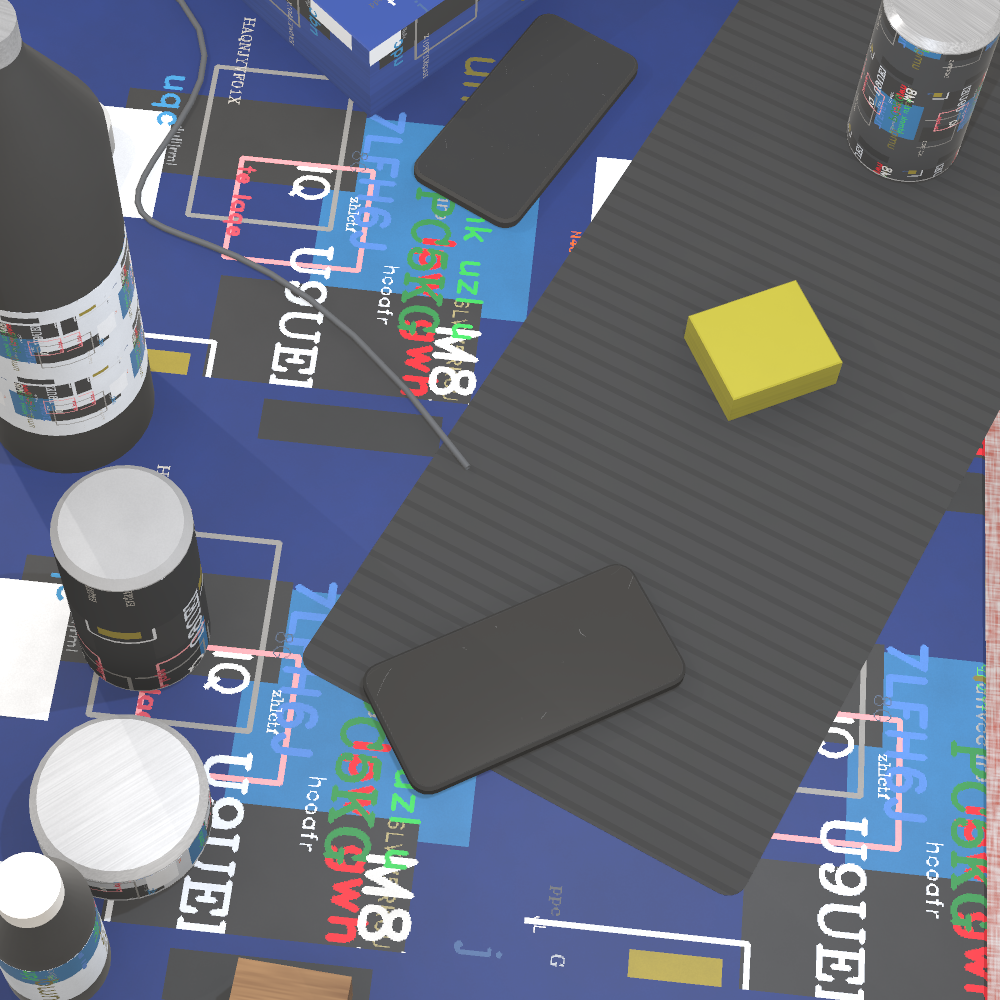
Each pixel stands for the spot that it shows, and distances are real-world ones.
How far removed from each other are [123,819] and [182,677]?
0.093 metres

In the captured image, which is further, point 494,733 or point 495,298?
point 495,298

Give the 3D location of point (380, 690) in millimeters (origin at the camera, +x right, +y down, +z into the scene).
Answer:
(-60, 95, 1147)

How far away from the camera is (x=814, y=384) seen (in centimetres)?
124.3

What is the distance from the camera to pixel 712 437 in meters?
1.234

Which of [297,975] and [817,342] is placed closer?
[297,975]

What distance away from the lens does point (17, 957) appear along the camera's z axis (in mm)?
1005

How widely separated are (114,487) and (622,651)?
273 mm

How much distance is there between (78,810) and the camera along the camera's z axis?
1.083 m

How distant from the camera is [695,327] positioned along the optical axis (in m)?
1.240

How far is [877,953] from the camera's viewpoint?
3.615ft

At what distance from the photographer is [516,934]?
109.9 centimetres

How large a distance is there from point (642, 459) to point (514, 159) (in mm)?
202

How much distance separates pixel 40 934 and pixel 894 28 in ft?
2.110

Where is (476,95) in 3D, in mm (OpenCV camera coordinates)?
(-14, -234, 1328)

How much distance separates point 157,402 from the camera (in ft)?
4.039

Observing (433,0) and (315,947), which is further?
(433,0)
